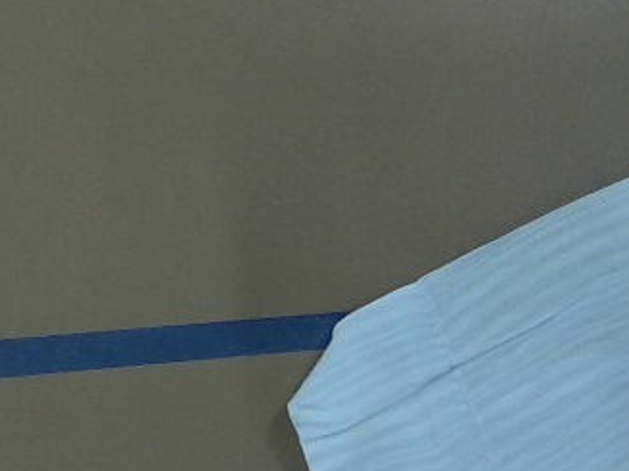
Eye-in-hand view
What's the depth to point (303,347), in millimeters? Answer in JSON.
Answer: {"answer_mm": 248}
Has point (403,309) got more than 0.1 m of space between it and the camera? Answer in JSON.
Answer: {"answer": true}
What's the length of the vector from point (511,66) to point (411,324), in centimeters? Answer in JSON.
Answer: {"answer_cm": 8.5}
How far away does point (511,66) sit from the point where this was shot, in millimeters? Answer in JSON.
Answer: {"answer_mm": 275}
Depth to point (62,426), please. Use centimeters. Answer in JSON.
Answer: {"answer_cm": 22.9}
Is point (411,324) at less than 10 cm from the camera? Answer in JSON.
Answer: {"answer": false}
